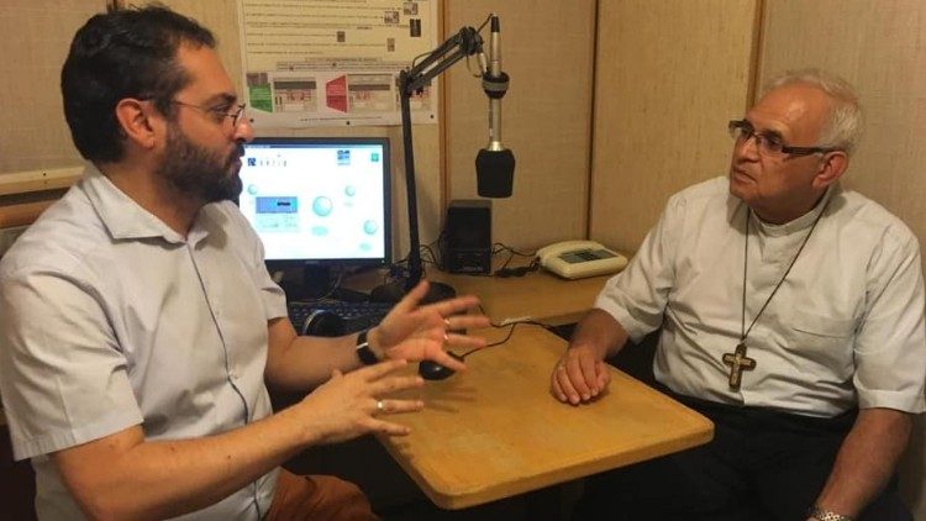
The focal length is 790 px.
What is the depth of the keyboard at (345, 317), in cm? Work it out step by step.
Edges: (288, 308), (390, 308)
Actual size across the line of sight: about 25.6 cm
Apparent size = 390 - 288 = 102 px
Distance = focal length * actual size / apparent size = 790 * 25.6 / 102 = 198.3 cm
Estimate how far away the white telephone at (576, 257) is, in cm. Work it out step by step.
Edges: (541, 267), (625, 256)
Actual size across the line of sight: about 25.9 cm
Apparent size = sqrt((625 - 541)^2 + (267 - 256)^2) = 85 px
Distance = focal length * actual size / apparent size = 790 * 25.9 / 85 = 240.7 cm
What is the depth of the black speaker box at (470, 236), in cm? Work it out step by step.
Edges: (466, 199), (466, 274)
Actual size across the line of sight: about 22.8 cm
Apparent size = 274 - 199 = 75 px
Distance = focal length * actual size / apparent size = 790 * 22.8 / 75 = 240.2 cm
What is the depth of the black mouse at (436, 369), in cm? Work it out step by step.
Edges: (418, 369), (455, 372)
Actual size across the line of sight: about 7.5 cm
Apparent size = sqrt((455 - 418)^2 + (372 - 369)^2) = 37 px
Distance = focal length * actual size / apparent size = 790 * 7.5 / 37 = 160.1 cm
